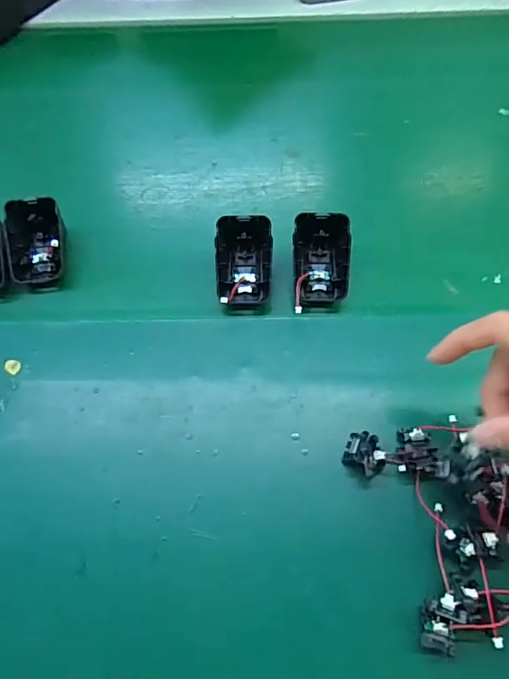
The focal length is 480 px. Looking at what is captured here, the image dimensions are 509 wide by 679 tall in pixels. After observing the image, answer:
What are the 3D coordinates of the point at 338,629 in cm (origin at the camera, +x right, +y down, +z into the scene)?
(5.0, 17.4, 28.8)

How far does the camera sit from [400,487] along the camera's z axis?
321 mm

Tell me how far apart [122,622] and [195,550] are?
59 mm

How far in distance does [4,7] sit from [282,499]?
0.593 meters

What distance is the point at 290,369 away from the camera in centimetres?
35.5

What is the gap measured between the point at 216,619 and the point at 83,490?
0.399 ft

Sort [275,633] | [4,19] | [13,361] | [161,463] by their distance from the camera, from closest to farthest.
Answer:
[275,633] → [161,463] → [13,361] → [4,19]

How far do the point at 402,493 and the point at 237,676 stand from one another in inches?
5.87

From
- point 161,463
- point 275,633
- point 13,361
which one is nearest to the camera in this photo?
point 275,633

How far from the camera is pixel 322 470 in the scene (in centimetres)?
32.7

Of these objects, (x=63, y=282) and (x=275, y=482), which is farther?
(x=63, y=282)

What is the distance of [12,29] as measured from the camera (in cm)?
54.4

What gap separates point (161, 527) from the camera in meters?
0.316

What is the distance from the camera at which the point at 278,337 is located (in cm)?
36.6

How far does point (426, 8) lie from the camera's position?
1.900ft

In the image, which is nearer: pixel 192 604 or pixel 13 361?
pixel 192 604

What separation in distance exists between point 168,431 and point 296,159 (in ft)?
0.938

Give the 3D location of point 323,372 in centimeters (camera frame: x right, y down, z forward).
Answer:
(5.1, 2.4, 35.4)

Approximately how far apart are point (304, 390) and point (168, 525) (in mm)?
131

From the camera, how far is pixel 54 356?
0.372 m

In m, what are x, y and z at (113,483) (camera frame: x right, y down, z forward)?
(-0.096, 0.099, 0.327)

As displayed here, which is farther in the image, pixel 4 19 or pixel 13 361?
pixel 4 19

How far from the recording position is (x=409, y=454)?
0.312 m
